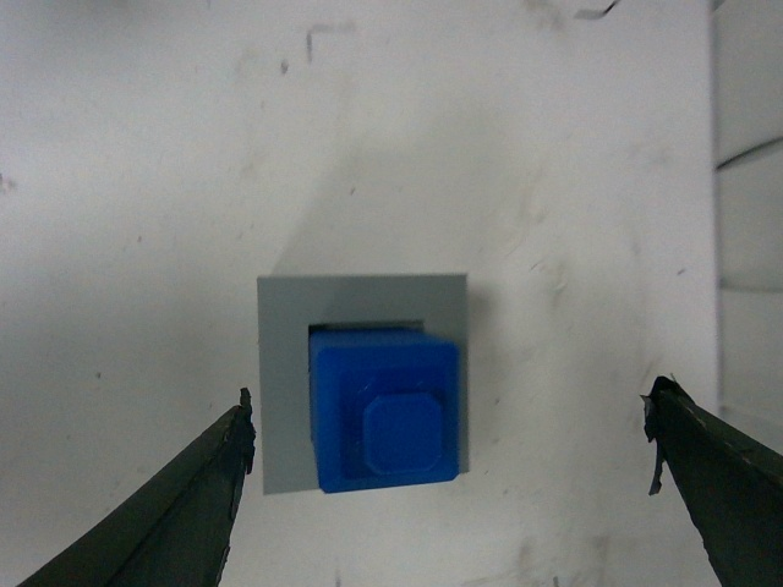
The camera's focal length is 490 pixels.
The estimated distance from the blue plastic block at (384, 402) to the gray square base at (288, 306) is 8 cm.
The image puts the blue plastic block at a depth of 13 cm.
